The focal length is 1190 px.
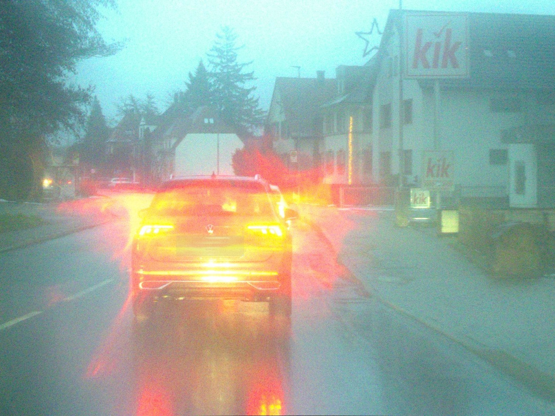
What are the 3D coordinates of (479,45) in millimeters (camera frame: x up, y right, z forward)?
(4908, 6132, 36086)

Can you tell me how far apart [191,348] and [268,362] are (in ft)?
2.74

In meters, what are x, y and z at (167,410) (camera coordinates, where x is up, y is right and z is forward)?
(-2.11, -1.15, 12.43)

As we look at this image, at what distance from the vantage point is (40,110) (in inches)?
1400

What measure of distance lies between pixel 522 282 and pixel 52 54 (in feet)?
52.0

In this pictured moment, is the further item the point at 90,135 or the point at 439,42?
the point at 90,135

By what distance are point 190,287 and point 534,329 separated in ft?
11.8

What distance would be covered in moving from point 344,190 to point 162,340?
51220mm

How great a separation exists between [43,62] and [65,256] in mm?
18476

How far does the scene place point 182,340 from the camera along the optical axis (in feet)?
40.6

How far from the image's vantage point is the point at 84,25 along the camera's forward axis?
98.2 feet

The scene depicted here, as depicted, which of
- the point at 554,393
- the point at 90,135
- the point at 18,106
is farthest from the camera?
the point at 90,135

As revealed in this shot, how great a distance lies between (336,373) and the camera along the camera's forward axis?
9.75 metres

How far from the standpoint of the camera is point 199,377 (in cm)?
1246

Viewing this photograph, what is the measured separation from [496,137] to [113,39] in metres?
39.5

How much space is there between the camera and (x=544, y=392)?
877 centimetres

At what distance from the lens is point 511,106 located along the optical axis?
212ft

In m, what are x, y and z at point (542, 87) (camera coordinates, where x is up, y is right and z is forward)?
(6.43, 14.24, 63.70)

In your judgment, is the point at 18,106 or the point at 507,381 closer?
the point at 507,381

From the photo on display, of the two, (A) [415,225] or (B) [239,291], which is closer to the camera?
(B) [239,291]

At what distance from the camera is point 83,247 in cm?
1247

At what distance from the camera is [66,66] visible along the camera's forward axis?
29.2 meters

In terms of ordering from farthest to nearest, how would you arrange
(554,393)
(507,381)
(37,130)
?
(37,130)
(507,381)
(554,393)
